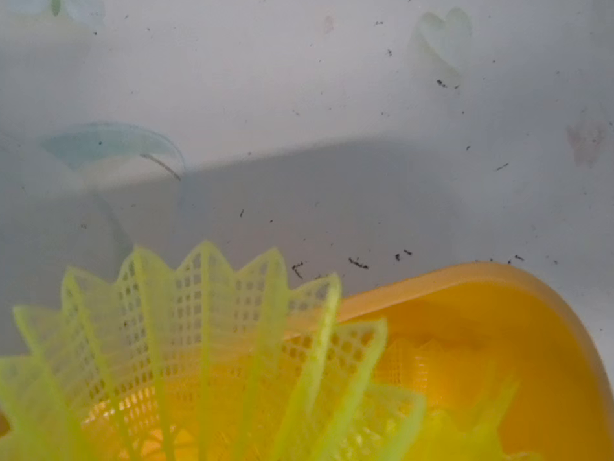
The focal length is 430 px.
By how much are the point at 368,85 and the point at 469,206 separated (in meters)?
0.077

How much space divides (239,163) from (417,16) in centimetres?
12.8

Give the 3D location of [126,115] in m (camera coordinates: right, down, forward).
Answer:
(-0.075, -0.045, 0.172)

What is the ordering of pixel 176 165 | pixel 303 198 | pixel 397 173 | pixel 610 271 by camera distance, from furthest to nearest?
pixel 610 271
pixel 397 173
pixel 303 198
pixel 176 165

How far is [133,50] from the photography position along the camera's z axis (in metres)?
0.178

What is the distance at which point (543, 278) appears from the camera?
263 millimetres

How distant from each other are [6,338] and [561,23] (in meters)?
0.332

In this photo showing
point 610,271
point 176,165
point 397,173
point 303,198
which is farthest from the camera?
point 610,271

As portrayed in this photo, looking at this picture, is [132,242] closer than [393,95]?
Yes

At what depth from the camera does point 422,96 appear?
24.8 cm

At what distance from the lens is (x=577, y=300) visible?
272mm

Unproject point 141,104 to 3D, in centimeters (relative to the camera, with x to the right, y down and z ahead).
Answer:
(-6.9, -4.9, 17.6)

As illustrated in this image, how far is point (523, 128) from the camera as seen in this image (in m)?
0.277

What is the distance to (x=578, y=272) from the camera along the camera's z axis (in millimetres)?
276

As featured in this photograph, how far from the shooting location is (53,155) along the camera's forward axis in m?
0.155

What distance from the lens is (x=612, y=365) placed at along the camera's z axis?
275 millimetres

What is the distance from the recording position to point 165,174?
0.175 meters

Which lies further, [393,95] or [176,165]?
[393,95]

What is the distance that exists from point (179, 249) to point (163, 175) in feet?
0.098

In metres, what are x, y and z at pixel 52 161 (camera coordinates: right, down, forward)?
(-0.099, -0.026, 0.154)

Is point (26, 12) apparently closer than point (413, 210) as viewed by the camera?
Yes
